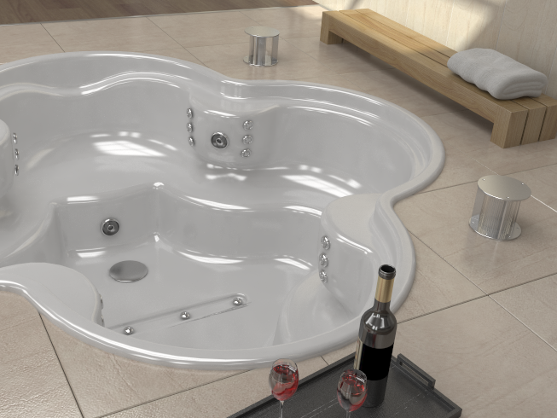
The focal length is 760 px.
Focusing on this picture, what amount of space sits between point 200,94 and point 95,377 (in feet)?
5.58

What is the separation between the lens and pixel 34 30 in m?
3.43

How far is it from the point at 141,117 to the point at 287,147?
25.8 inches

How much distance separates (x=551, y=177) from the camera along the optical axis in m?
2.48

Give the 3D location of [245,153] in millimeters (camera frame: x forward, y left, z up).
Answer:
(2975, 129, 216)

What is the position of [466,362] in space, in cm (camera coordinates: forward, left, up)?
(164, -41, -33)

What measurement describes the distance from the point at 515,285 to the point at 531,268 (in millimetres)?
107

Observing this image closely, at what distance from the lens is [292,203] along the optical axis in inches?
119

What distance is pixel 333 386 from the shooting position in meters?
1.53

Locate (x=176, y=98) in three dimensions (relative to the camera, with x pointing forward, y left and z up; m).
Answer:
(3.15, 0.42, 0.46)

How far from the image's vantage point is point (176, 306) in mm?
2788

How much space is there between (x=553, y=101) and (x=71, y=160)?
1.93m

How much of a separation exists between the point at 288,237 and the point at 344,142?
44 centimetres

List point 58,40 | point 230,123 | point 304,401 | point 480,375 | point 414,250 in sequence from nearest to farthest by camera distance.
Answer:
1. point 304,401
2. point 480,375
3. point 414,250
4. point 230,123
5. point 58,40

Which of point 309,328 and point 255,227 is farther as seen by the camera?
point 255,227

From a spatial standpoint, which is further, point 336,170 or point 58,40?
point 58,40

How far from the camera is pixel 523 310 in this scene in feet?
5.96

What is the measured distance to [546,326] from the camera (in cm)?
176

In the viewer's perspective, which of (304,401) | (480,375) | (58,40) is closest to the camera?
(304,401)

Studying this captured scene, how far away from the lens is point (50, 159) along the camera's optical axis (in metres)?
3.15

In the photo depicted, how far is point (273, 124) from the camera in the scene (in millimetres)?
3008

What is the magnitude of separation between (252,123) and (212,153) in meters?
0.21

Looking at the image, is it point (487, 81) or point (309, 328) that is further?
point (487, 81)
